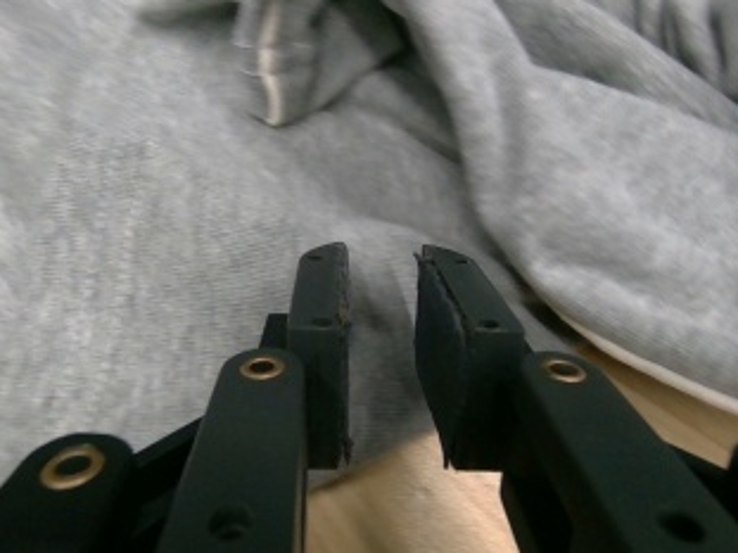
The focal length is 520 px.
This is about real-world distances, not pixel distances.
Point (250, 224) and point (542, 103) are 7.9 centimeters apart.
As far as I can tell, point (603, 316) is 11.4 centimeters from the camera.
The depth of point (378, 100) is 15.1 centimeters.
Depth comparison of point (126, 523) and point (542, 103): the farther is point (542, 103).
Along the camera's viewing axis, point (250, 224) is 13.3 centimeters out.
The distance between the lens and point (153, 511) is 6.0 centimeters.
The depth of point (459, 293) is 8.8 centimeters.
